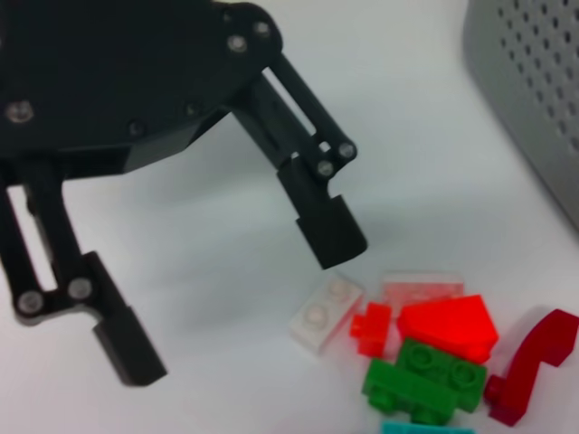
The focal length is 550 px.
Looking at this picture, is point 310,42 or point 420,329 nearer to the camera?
point 420,329

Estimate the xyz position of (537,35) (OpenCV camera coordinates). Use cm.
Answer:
(10.5, -8.0, 24.0)

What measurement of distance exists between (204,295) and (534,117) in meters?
0.168

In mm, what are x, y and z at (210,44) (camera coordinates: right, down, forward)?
(-23, -48, 151)

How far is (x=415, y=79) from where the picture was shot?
1.025 feet

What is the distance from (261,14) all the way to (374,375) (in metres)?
0.124

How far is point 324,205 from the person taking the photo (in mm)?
174

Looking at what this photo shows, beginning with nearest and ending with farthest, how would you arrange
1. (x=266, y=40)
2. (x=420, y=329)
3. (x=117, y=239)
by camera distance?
(x=266, y=40) < (x=420, y=329) < (x=117, y=239)

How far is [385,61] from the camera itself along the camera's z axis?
322mm

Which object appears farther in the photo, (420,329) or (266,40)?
(420,329)

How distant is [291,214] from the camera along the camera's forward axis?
25.2 centimetres

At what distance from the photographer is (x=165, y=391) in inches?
7.98

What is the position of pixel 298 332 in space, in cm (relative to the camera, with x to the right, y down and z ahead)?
(0.1, 4.3, 21.1)

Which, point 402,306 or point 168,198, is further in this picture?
point 168,198

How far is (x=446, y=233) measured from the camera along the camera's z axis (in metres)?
0.247

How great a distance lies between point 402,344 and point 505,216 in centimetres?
8.9

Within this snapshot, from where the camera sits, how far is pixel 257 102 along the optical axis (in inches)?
6.62

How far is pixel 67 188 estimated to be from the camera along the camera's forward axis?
10.27 inches

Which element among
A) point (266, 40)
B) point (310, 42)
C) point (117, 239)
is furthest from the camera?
point (310, 42)

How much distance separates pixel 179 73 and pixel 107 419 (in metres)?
0.126

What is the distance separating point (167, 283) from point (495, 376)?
132 millimetres

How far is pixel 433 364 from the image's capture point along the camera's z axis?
19.8cm

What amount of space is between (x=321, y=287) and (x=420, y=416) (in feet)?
0.199
